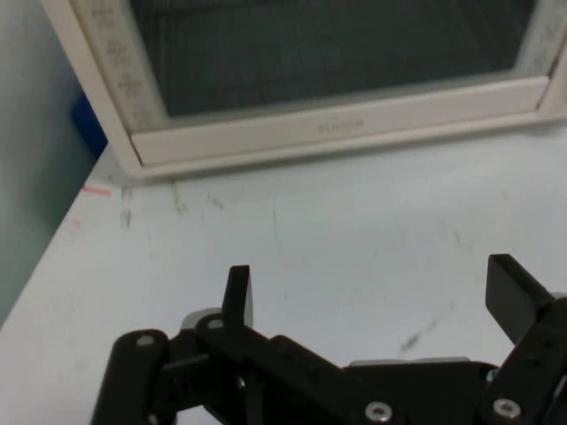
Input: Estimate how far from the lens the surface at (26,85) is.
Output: 627 millimeters
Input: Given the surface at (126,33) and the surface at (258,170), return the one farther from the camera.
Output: the surface at (258,170)
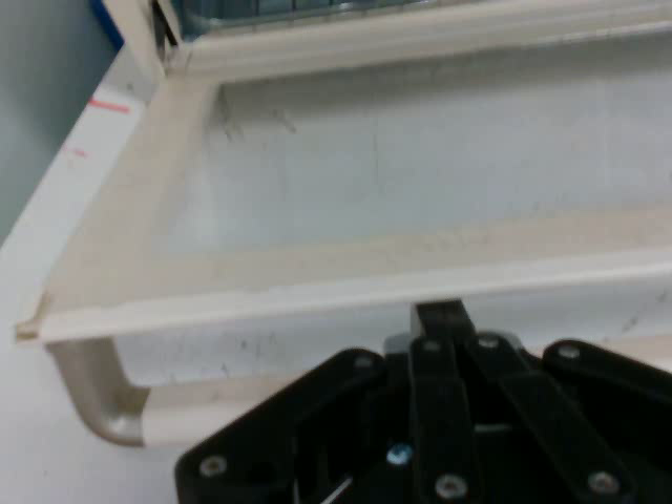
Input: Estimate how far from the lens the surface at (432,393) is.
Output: 120 millimeters
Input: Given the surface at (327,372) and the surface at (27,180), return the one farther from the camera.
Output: the surface at (27,180)
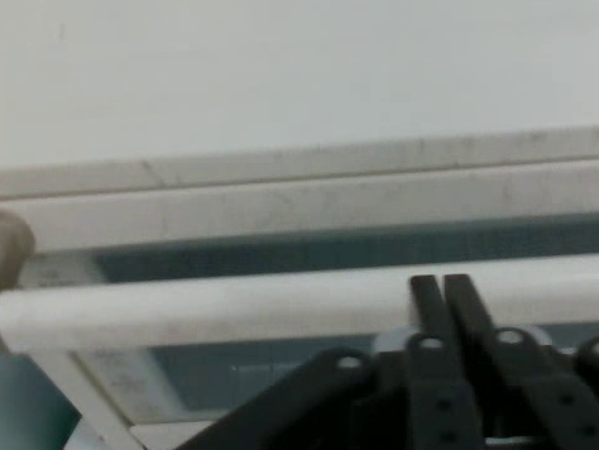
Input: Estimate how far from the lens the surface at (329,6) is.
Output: 300 millimeters
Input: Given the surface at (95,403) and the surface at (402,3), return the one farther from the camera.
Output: the surface at (95,403)
